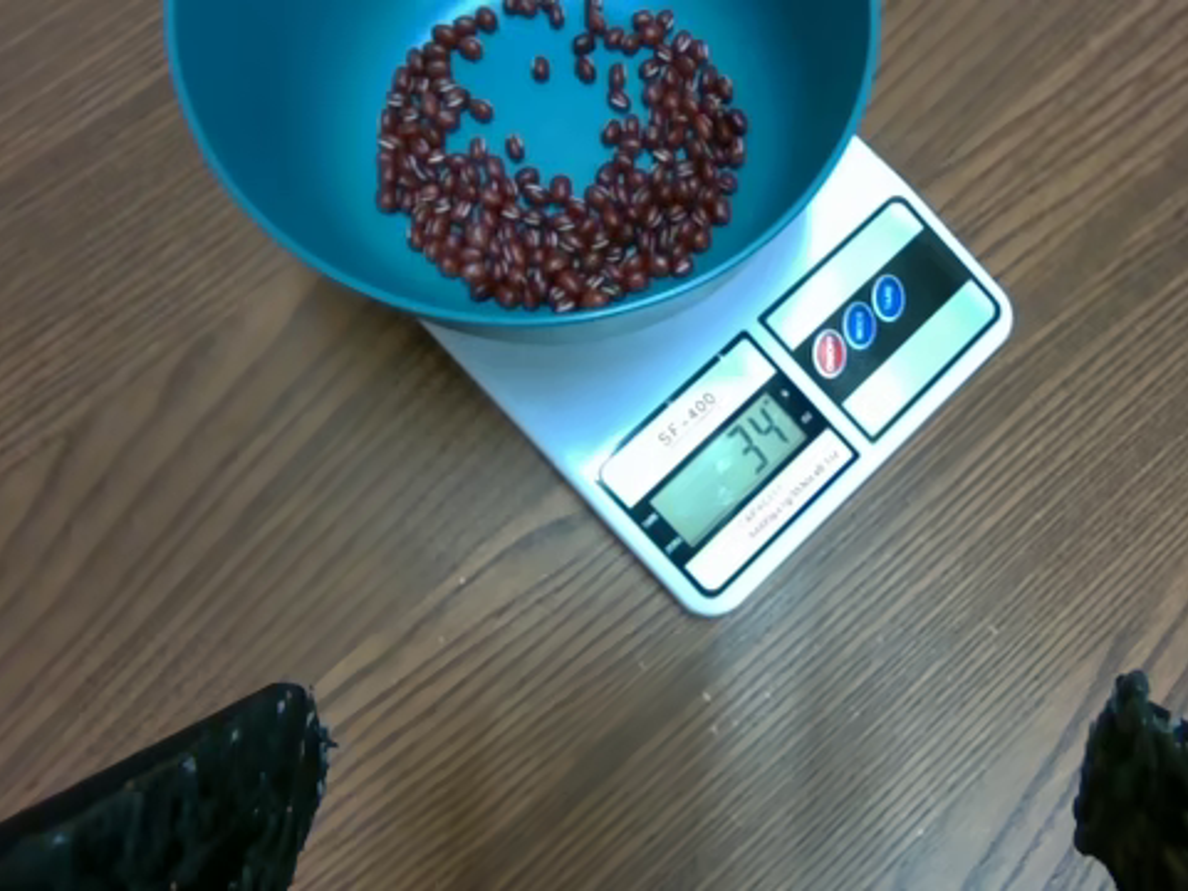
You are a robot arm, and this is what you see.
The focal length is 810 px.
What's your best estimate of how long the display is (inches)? 2.0 inches
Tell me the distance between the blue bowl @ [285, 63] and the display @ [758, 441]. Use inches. 6.7 inches
